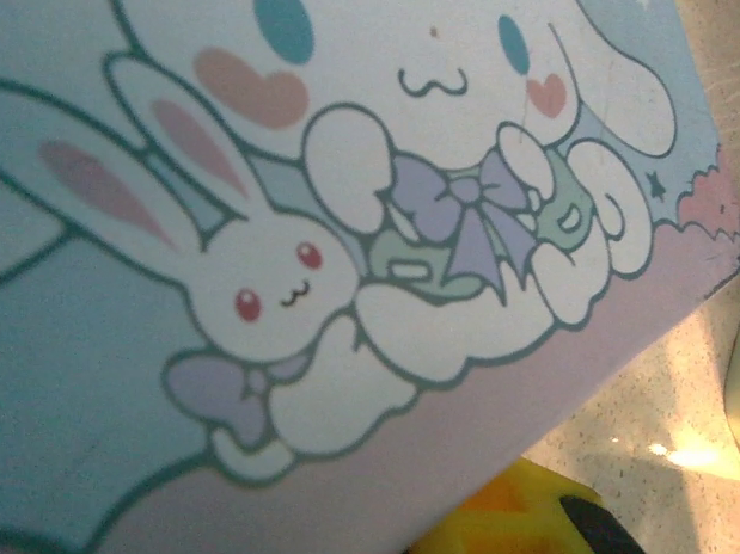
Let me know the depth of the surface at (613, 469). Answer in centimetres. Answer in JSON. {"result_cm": 23.9}
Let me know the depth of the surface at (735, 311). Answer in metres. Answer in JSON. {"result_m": 0.373}
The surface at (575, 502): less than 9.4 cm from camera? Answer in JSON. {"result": true}
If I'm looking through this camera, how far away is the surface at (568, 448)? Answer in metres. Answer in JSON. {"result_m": 0.214}
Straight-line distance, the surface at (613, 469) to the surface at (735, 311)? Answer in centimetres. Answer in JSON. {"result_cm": 22.8}
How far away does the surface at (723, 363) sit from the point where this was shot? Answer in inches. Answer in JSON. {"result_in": 13.7}
